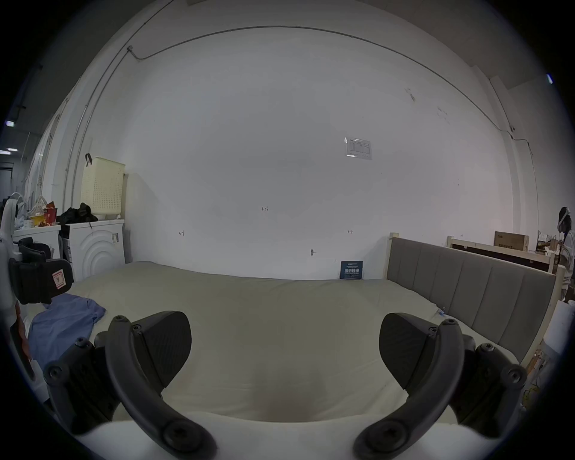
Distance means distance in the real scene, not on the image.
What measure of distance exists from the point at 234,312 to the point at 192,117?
4.756 feet

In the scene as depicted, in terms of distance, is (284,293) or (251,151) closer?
(284,293)

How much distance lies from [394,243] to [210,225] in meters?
1.306

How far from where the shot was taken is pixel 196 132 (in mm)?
1074

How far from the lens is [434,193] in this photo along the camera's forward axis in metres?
1.160

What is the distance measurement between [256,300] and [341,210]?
2.655 feet

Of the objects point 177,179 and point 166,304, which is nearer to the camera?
point 166,304

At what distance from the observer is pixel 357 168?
44.51 inches

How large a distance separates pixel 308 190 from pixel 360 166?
0.439 meters

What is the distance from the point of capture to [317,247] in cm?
115.7

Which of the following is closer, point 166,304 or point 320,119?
point 166,304

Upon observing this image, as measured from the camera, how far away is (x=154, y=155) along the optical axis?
1073 millimetres

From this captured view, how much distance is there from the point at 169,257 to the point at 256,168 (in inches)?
37.75

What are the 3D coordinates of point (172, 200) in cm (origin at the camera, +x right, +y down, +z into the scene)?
(-88.9, -22.8, 110.7)

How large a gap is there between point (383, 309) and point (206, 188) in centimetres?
130.3

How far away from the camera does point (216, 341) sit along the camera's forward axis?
0.439 meters

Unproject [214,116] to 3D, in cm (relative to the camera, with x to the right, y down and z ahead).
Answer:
(-57.2, -89.8, 106.8)

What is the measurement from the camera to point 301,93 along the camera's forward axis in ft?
3.511

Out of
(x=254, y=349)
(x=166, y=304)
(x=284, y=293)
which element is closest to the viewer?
(x=254, y=349)

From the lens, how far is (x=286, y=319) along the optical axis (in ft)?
2.013

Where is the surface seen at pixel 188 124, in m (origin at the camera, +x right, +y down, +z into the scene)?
(-0.807, -0.869, 1.064)

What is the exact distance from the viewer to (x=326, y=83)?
1062 millimetres

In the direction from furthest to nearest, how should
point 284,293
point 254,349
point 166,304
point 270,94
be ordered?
point 270,94 > point 284,293 > point 166,304 > point 254,349
